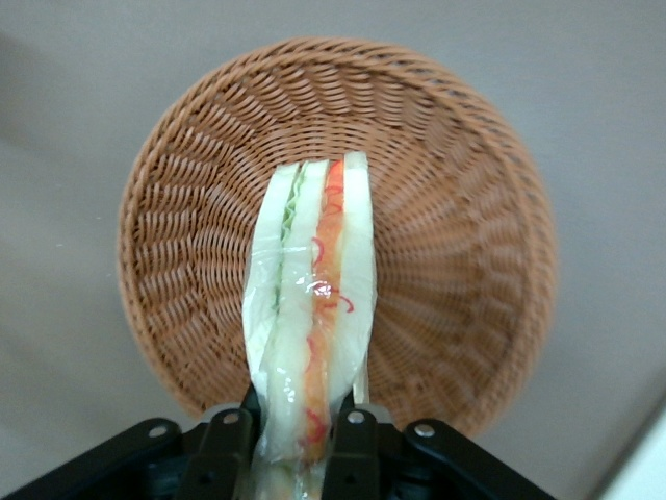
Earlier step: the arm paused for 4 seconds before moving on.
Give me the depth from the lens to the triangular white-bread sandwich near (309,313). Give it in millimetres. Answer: 149
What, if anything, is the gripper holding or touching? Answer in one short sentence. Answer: It is holding a sandwich wrapped in clear plastic.
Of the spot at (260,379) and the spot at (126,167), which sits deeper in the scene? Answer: spot at (126,167)
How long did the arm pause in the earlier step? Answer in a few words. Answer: 4 seconds
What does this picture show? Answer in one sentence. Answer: A black gripper holds a sandwich in clear plastic wrap above a round brown wicker basket on a grey surface.
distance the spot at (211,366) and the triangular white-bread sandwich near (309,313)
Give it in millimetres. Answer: 203
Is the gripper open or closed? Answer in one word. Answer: Closed
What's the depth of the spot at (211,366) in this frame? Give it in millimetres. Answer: 319
